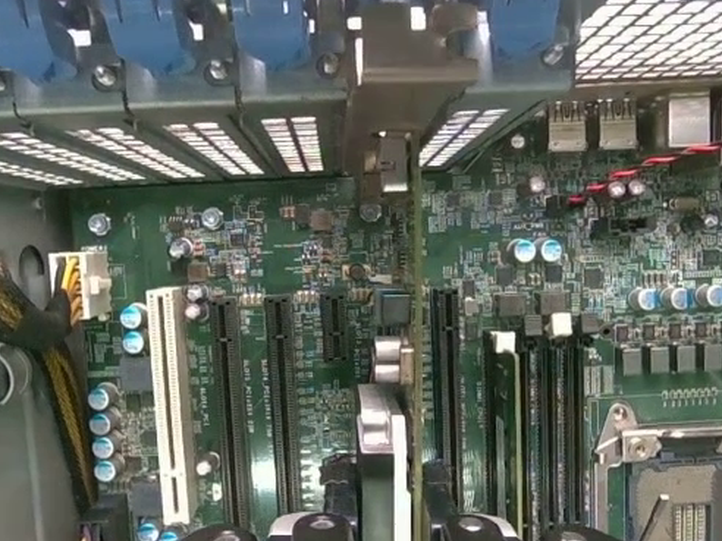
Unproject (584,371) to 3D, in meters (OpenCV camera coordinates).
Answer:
(0.085, 0.039, 0.219)

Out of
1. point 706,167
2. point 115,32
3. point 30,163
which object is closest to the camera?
point 115,32

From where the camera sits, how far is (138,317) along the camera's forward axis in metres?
0.206

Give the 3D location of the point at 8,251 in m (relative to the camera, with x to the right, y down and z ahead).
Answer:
(-0.112, -0.006, 0.180)

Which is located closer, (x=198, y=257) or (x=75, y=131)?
(x=75, y=131)

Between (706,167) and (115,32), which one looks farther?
(706,167)

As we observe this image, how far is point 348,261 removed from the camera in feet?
0.705

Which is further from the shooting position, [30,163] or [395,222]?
[395,222]

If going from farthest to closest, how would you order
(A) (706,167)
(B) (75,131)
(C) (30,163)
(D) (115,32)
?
(A) (706,167) → (C) (30,163) → (B) (75,131) → (D) (115,32)

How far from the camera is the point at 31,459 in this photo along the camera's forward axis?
0.185 meters

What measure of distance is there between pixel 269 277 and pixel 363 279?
3.5 centimetres

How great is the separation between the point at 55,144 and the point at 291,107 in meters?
0.060

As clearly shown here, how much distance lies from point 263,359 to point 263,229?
0.049 m

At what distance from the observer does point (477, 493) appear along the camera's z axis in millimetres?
218

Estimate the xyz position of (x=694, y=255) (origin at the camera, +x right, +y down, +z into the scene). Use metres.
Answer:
(0.126, -0.005, 0.220)

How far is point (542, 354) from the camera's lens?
215 millimetres

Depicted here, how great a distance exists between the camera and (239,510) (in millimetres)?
215

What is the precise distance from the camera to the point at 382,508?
12.8 centimetres

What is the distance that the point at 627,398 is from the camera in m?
0.220

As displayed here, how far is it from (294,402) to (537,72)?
0.149 m

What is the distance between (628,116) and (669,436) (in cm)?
11.9

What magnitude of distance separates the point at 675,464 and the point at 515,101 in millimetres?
175

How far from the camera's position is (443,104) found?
116mm
